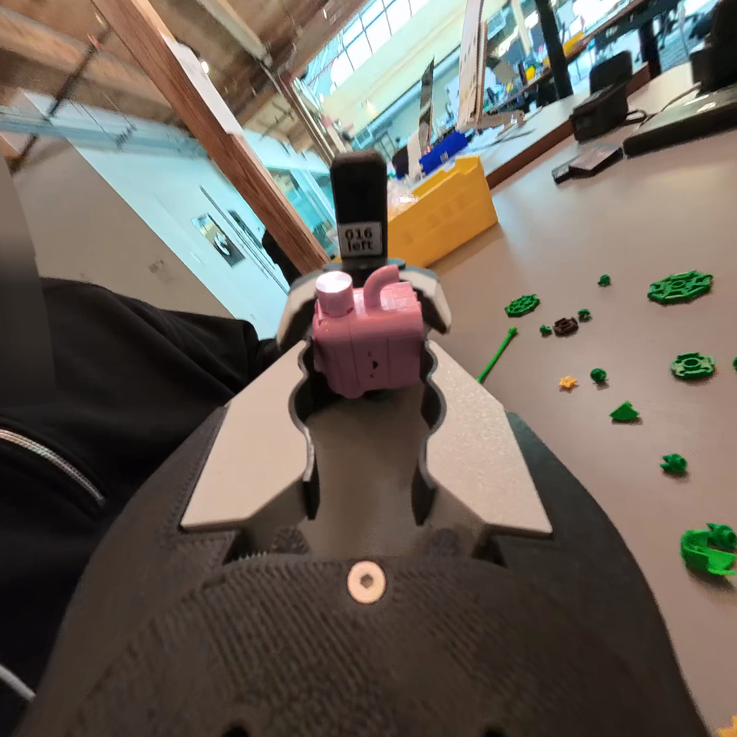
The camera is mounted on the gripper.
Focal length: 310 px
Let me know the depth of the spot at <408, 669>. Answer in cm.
4.1
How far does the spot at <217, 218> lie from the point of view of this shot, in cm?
461.7
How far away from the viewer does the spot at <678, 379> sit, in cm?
15.8
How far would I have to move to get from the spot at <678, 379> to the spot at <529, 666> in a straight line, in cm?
18.3
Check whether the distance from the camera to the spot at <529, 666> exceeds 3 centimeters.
yes
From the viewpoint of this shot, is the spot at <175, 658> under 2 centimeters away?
no
